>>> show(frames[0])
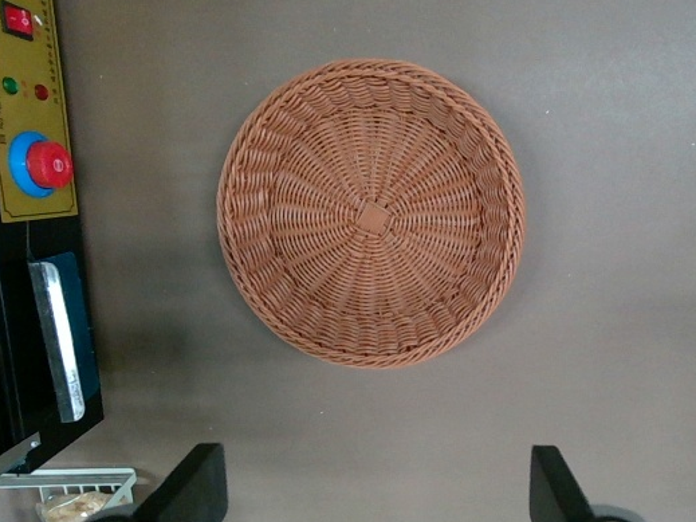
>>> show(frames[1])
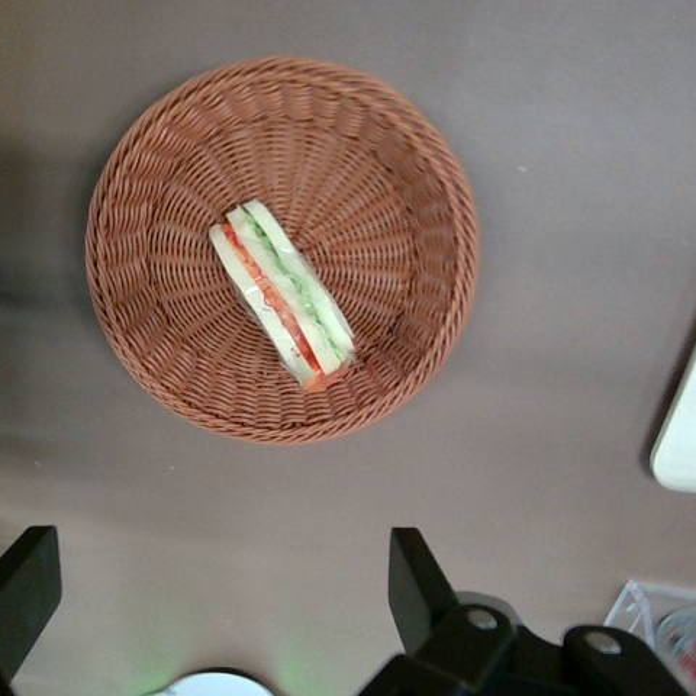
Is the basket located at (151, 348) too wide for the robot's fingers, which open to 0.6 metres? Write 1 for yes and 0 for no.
0
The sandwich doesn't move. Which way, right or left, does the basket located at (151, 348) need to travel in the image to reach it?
Right.
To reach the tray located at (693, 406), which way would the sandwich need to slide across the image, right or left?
Right.
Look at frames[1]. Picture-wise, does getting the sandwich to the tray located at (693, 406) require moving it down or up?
Down.
